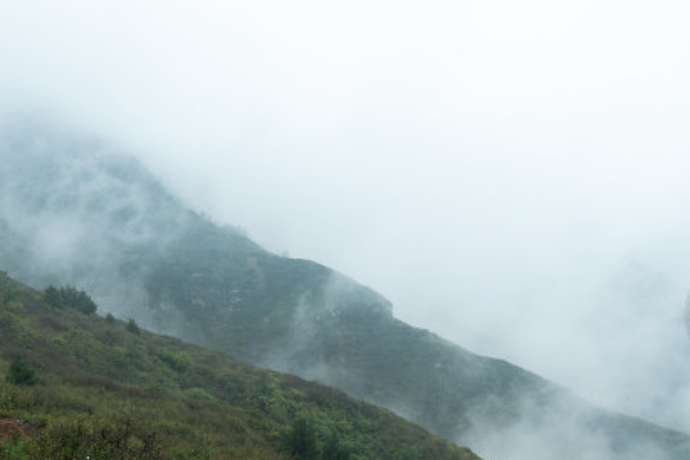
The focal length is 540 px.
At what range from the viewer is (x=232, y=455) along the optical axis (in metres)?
17.7

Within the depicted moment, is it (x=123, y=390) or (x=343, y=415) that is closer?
(x=123, y=390)

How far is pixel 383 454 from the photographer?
106ft

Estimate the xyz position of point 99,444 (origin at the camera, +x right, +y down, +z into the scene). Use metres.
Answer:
(-4.42, 3.97, 9.73)

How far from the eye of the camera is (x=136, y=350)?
3789cm

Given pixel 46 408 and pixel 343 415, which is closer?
pixel 46 408

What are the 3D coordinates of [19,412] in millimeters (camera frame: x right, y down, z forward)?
(-8138, 4729, 13798)

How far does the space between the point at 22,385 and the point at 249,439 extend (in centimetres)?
871

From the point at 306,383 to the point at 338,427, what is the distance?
34.1ft

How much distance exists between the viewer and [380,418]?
40.0 meters

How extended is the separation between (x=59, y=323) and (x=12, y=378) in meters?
17.9

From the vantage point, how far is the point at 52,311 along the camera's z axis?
1568 inches

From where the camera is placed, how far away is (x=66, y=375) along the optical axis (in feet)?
82.8

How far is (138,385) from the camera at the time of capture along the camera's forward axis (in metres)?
29.7

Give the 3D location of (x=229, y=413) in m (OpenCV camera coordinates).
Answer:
(-5.93, 9.78, 27.54)

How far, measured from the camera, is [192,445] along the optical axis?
17421 mm

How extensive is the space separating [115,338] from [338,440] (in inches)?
875

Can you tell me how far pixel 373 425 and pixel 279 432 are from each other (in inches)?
520

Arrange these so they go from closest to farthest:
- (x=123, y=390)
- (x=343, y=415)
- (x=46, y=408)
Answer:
(x=46, y=408), (x=123, y=390), (x=343, y=415)

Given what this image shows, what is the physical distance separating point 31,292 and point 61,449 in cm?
4020

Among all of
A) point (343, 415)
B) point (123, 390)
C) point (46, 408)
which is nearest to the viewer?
point (46, 408)

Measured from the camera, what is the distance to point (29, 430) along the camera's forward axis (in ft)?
38.7
